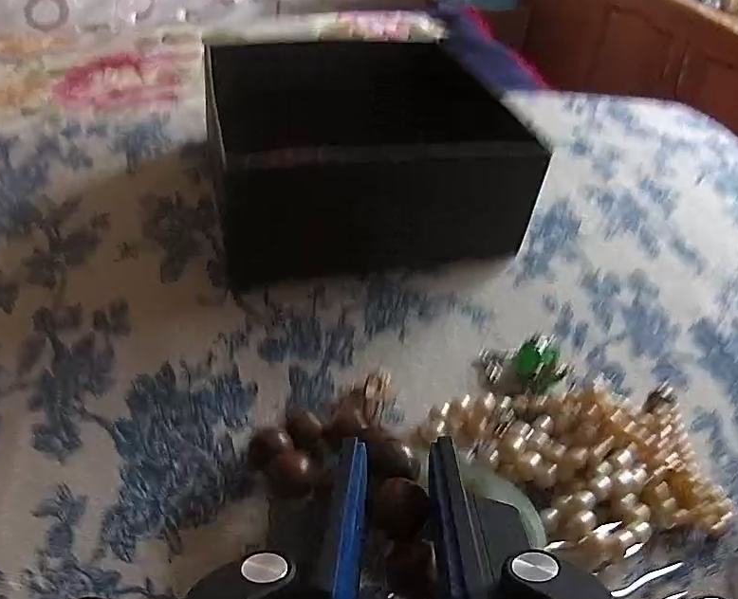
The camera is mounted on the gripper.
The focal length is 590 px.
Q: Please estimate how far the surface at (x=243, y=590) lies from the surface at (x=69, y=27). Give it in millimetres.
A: 2160 mm
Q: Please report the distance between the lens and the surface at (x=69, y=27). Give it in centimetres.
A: 168.8 cm
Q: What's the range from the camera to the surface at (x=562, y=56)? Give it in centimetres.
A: 170.6 cm
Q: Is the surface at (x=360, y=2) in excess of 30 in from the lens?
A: Yep
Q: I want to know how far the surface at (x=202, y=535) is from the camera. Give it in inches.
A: 6.0 in
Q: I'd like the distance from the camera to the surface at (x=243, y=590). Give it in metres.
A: 0.073 m
